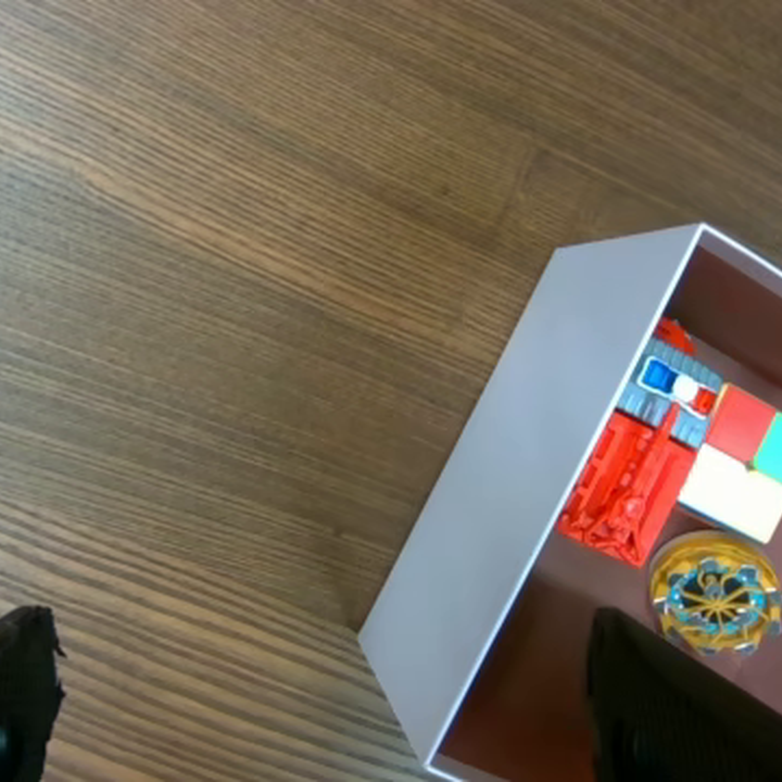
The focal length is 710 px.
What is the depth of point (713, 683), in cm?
7.0
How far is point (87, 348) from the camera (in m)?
0.27
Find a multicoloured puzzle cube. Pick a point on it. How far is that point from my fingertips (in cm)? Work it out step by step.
Where the fingertips would meet: pixel (318, 642), depth ~ 9.5 cm
Multicoloured puzzle cube: pixel (754, 455), depth ~ 26.9 cm
Ahead = object depth - fingertip depth = 26.9 - 9.5 = 17.4 cm
Right of the fingertips ~ 16.6 cm
Down from the fingertips ~ -1.0 cm
Total distance = sqrt(ahead**2 + right**2 + down**2) = sqrt(17.4**2 + 16.6**2 + (-1.0)**2) = 24.1 cm
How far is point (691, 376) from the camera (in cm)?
23.8
